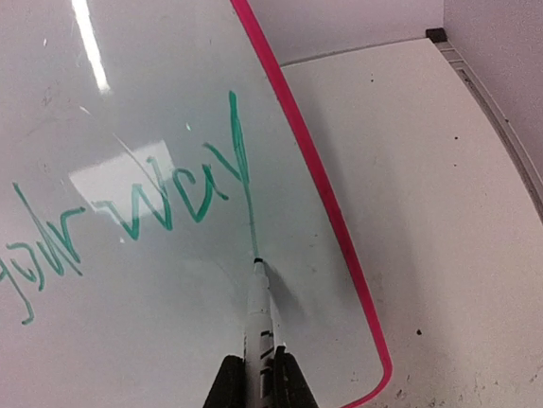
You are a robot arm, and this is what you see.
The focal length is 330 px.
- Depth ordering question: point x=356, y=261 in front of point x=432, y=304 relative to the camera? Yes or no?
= Yes.
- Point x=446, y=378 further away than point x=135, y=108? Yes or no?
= Yes.
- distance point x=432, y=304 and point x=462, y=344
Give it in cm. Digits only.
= 3.9
